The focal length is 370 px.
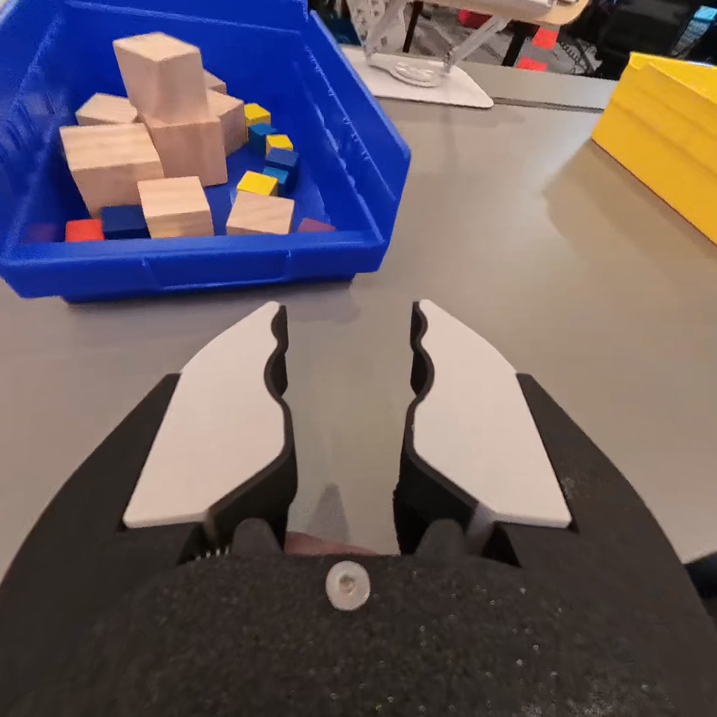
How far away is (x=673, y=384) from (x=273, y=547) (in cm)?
33.0

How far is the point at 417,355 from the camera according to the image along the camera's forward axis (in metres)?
0.10

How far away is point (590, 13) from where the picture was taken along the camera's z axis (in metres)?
2.18

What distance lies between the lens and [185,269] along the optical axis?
199mm

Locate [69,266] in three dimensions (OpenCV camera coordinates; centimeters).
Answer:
(-14.5, -4.6, 17.7)

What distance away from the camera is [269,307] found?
4.64 inches

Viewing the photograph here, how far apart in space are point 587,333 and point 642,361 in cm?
4.3

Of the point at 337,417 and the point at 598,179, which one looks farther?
the point at 598,179

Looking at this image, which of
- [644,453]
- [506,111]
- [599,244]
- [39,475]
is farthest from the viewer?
[506,111]

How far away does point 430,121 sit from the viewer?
46.2cm

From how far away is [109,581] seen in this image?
55 millimetres

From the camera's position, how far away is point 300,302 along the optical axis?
25.4cm

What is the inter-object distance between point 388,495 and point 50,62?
364 millimetres

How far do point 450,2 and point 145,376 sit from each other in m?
0.51

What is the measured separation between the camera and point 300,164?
34.5 centimetres

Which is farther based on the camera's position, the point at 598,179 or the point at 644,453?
the point at 598,179

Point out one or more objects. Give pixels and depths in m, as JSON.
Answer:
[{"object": "blue bin", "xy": [182, 268], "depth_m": 0.198}, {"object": "grey bench", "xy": [507, 273], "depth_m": 0.315}]

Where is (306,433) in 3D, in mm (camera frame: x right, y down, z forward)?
(-29, 41, 204)
